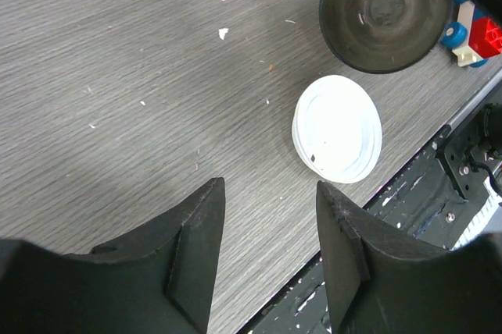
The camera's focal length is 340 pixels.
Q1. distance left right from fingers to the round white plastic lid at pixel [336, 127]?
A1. right 6 centimetres

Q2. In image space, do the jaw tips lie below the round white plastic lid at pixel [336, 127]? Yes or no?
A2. yes

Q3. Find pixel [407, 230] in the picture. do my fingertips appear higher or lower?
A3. higher

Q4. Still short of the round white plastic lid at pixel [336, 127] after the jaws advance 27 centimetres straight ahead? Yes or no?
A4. no

